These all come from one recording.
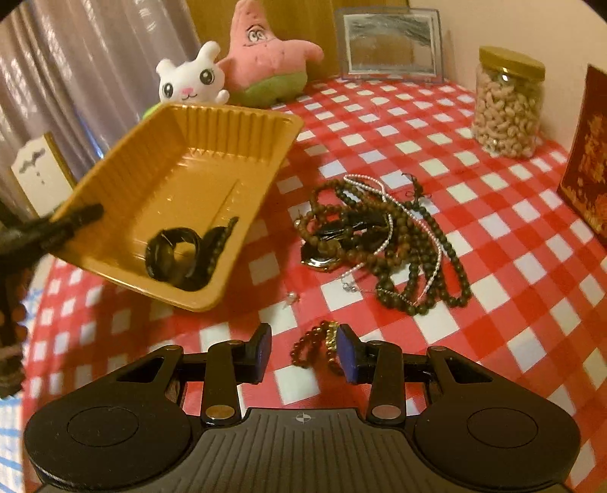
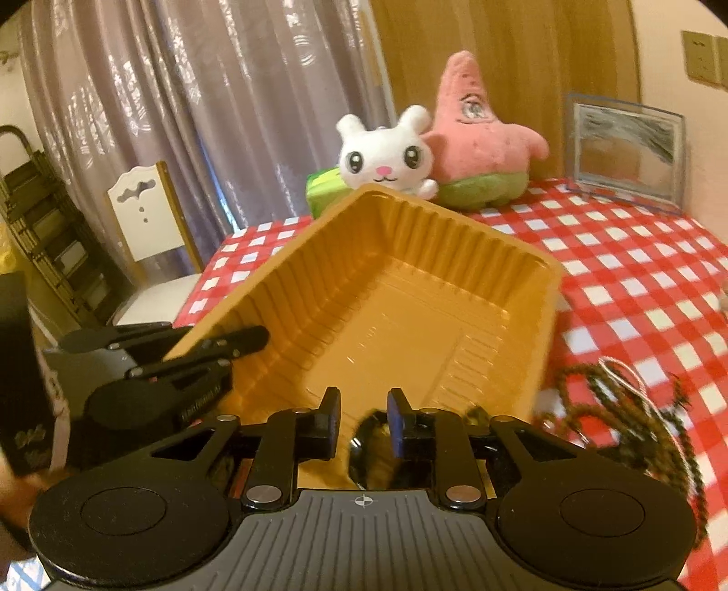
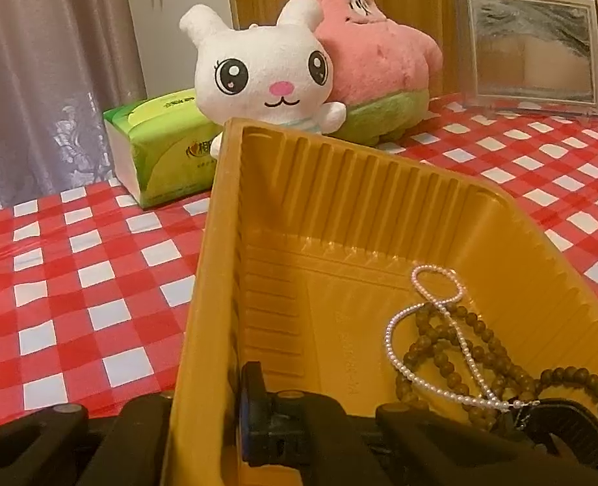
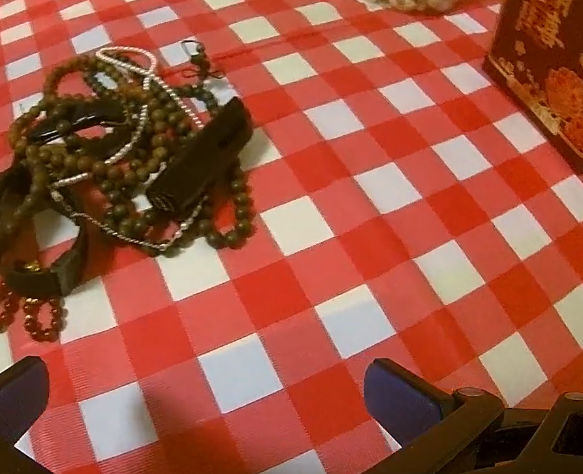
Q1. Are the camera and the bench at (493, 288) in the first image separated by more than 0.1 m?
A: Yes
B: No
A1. A

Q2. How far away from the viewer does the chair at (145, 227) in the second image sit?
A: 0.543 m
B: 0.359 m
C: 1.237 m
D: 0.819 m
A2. C

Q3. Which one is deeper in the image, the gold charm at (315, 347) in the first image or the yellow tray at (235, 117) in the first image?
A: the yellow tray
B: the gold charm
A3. A

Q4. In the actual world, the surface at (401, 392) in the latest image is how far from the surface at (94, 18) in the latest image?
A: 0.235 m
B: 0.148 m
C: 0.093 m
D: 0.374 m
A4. D

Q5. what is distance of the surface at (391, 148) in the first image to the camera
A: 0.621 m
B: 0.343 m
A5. B

